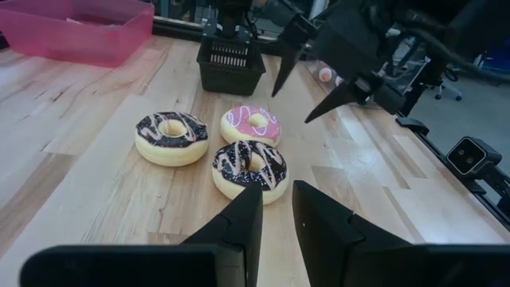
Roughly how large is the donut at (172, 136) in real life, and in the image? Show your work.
True size ≈ 7.7 cm
Opposite edges: (135, 139), (208, 139)
Size in the image = 208 − 135 = 73 px
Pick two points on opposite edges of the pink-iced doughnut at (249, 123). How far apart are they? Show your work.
True size ≈ 7.9 cm
Opposite edges: (220, 123), (281, 127)
Size in the image = √((281 − 220)² + (127 − 123)²) = 61 px
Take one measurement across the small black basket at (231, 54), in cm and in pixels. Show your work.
True size ≈ 10.8 cm
Opposite edges: (198, 62), (265, 72)
Size in the image = √((265 − 198)² + (72 − 62)²) = 68 px
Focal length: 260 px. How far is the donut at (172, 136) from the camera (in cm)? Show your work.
Distance = focal length × true size / size in the image = 260 × 7.7 / 73 = 27.4 cm
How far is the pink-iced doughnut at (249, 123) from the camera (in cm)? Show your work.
Distance = focal length × true size / size in the image = 260 × 7.9 / 61 = 33.7 cm
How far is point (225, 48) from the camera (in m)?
0.542
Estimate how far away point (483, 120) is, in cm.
303.8
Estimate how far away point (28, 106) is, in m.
0.322
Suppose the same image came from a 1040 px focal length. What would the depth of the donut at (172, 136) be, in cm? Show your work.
Distance = focal length × true size / size in the image = 1040 × 7.7 / 73 = 109.7 cm
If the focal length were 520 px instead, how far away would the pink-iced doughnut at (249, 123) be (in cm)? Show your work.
Distance = focal length × true size / size in the image = 520 × 7.9 / 61 = 67.3 cm
